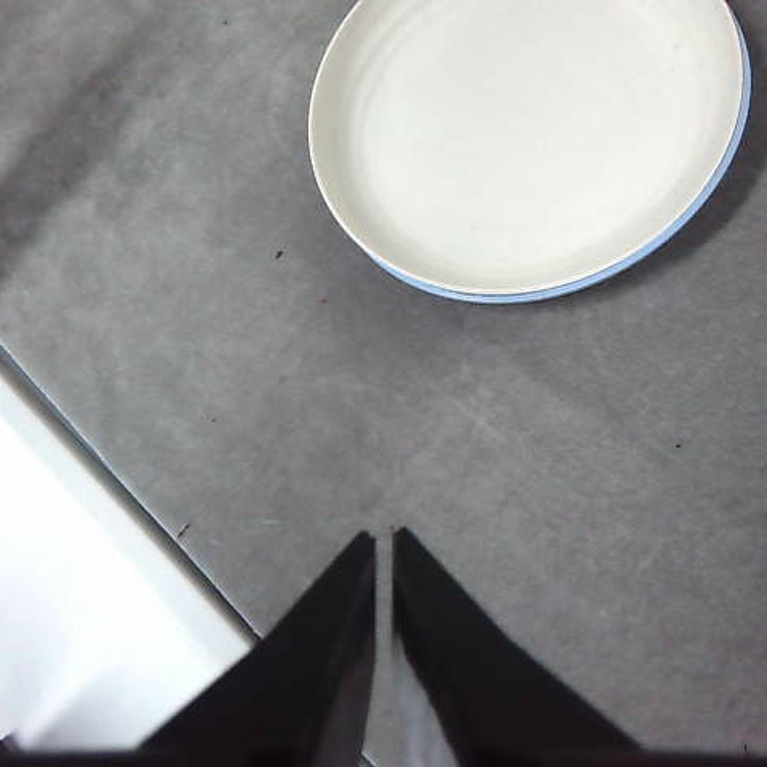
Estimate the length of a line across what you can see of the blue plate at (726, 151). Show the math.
True size: about 19.9 cm
Edge pixels: (309, 151), (737, 151)
Apparent size = 737 - 309 = 428 px
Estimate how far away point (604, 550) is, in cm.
30.1
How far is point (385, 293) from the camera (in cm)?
37.3
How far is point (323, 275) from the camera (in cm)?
39.0
